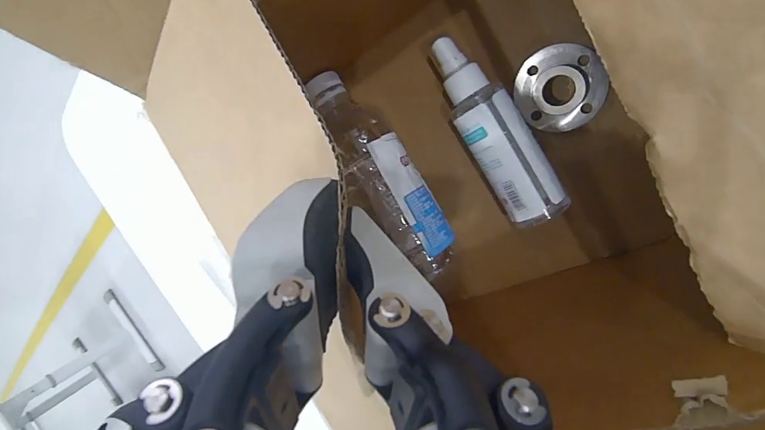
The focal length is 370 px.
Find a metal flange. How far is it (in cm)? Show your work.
Pixel: (560, 87)
Edge pixels: (539, 50), (583, 126)
Apparent size = √((583 - 539)² + (126 - 50)²) = 88 px
Real size ≈ 5.6 cm
Depth = focal length · real size / apparent size = 370 · 5.6 / 88 = 23.5 cm
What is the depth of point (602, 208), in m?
0.250
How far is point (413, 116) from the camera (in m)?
0.292
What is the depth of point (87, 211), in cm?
170.8
